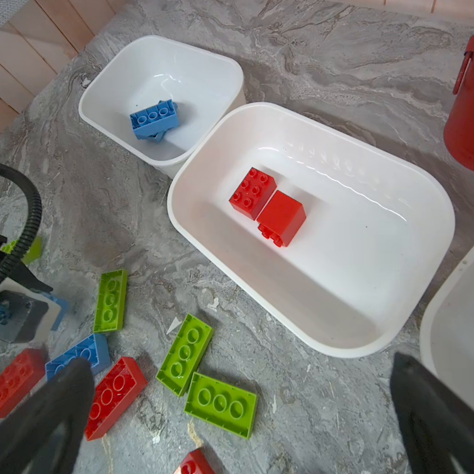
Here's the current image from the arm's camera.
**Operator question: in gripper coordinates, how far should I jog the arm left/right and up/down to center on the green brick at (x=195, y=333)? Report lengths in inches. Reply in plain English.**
In the gripper's frame, pointing the fingers straight at the green brick at (x=195, y=333) calls for a shift of 2.1 inches to the left and 6.6 inches down.

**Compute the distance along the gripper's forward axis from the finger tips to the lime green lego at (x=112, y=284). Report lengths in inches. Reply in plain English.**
The axial distance from the jaws to the lime green lego at (x=112, y=284) is 8.9 inches.

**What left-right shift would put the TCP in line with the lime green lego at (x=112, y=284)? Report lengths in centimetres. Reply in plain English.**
Lining my fingers up with the lime green lego at (x=112, y=284) takes a sideways move of 16.1 centimetres to the left.

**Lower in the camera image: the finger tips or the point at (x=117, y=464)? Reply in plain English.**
The point at (x=117, y=464) is lower in the camera image.

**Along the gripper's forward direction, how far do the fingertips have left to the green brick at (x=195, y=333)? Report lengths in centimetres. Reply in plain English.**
In the gripper's forward direction, the gap from the tips to the green brick at (x=195, y=333) measures 16.1 centimetres.

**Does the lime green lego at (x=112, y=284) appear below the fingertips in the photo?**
No.

